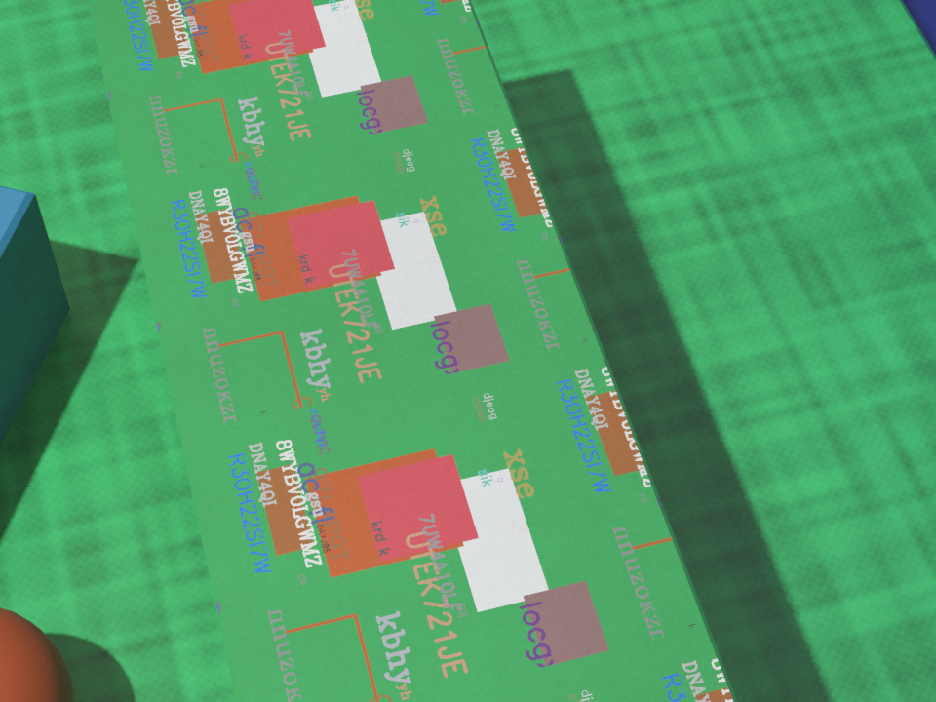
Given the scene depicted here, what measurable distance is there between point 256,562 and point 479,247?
0.076 metres

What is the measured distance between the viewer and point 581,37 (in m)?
0.481

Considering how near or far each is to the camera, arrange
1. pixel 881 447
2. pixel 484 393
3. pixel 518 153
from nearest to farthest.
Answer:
pixel 484 393, pixel 518 153, pixel 881 447

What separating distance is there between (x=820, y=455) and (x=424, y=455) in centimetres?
11.9

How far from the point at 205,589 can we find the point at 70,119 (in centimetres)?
13.9

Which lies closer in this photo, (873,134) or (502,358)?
(502,358)

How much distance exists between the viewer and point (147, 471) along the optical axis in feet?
1.333

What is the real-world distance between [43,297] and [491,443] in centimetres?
13.5

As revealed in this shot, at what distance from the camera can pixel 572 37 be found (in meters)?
0.481

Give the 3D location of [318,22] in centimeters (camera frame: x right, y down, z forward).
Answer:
(-3.1, -6.7, 38.3)

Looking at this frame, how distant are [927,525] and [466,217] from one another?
12.4cm

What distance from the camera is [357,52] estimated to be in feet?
1.242

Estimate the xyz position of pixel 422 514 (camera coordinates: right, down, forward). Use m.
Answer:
(-0.008, 0.028, 0.316)

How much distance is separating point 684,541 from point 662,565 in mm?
86

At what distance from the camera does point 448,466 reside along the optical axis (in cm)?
32.2

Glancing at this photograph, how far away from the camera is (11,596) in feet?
1.276

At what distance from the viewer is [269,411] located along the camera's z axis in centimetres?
32.8

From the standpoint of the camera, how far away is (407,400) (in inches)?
12.98

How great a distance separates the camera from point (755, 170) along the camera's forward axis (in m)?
0.455

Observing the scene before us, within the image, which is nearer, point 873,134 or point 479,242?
point 479,242

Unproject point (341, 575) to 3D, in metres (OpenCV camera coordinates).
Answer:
(-0.021, 0.037, 0.310)

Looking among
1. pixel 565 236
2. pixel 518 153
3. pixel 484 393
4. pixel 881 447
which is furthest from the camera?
pixel 565 236
